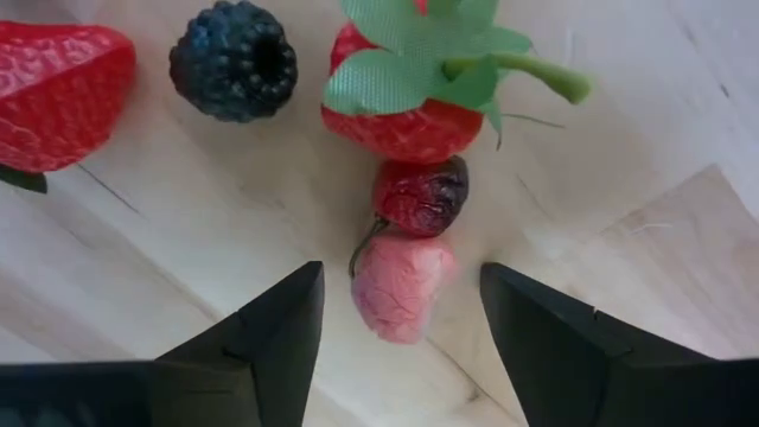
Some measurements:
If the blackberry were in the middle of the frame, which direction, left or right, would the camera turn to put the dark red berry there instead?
Right.
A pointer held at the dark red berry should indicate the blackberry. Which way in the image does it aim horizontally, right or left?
Left.
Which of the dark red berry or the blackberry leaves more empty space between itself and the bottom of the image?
The blackberry.
